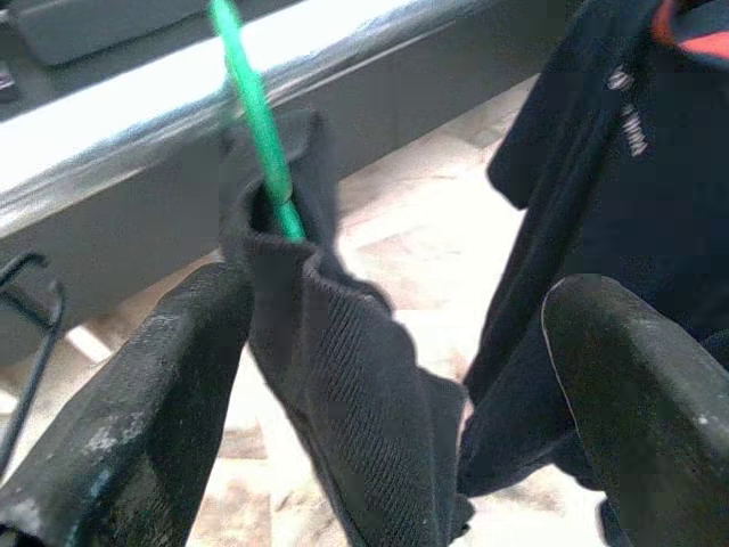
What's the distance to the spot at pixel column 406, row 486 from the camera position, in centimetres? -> approx. 11.0 cm
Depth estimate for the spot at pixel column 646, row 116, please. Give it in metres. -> approx. 0.315 m
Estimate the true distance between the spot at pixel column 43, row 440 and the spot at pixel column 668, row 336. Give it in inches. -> approx. 3.4 in
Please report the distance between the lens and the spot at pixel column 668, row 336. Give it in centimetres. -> approx. 7.0 cm
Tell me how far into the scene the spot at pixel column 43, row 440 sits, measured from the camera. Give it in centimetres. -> approx. 5.5 cm
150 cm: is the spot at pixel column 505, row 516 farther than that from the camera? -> no
